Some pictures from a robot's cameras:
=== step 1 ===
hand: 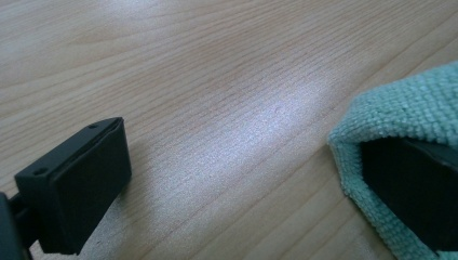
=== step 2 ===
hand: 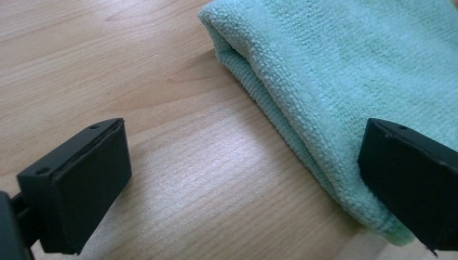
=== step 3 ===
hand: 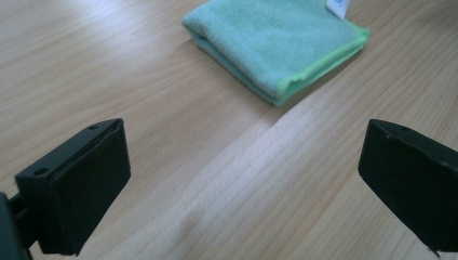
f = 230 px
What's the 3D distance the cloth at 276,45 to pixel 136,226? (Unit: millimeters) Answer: ~170 millimeters
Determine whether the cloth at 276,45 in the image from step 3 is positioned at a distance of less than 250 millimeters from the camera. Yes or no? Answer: yes
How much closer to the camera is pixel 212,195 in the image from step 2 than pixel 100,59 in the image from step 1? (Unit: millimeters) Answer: 20 millimeters
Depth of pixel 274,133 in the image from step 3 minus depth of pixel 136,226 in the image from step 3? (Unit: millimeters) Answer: ~30 millimeters
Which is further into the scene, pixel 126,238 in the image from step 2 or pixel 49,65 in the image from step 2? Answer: pixel 49,65 in the image from step 2
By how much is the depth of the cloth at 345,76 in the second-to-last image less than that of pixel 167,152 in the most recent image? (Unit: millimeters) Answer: 73 millimeters
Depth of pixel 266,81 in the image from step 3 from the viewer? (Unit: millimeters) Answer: ~177 millimeters
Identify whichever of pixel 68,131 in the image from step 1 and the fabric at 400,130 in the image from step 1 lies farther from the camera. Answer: pixel 68,131 in the image from step 1
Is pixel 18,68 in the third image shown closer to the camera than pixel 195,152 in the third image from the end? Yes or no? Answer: no
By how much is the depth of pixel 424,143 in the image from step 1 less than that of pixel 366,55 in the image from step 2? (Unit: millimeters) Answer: 41 millimeters
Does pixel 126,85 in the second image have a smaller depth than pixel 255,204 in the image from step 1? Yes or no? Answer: no
